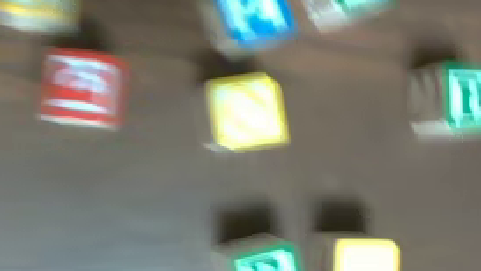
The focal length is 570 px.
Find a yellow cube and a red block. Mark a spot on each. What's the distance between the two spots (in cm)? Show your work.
Yellow cube: pixel (245, 95), depth ≈ 25.7 cm
Red block: pixel (85, 76), depth ≈ 24.7 cm
Gap across the image ≈ 7.1 cm
Depth gap = 25.7 − 24.7 = 1.0 cm
Total distance = √(gap across the image² + depth gap²) = √(7.1² + 1.0²) = 7.2 cm
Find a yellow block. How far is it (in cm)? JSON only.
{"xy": [367, 256], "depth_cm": 26.2}
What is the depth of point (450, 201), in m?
0.303
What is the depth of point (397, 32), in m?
0.304
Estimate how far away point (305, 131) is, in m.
0.293
